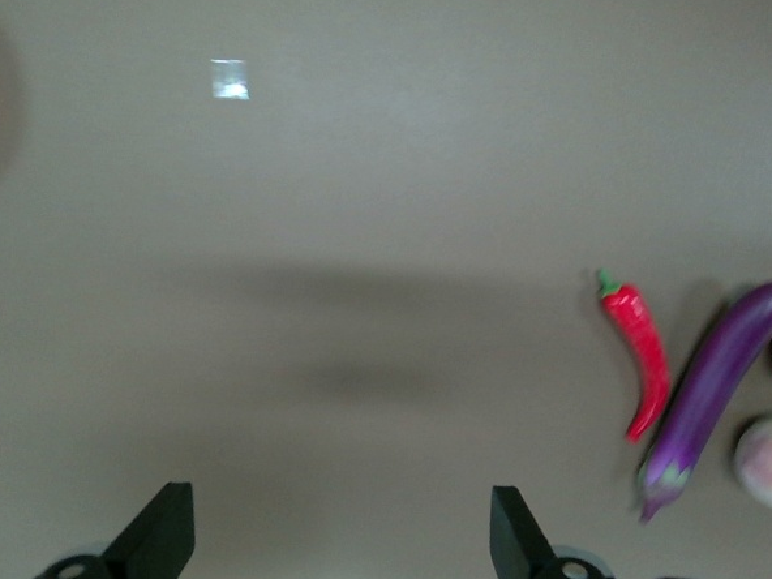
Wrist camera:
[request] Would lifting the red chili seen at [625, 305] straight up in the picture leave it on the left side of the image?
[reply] no
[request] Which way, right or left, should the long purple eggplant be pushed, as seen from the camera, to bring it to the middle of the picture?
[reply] left
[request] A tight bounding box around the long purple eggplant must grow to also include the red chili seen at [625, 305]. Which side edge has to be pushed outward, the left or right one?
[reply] left
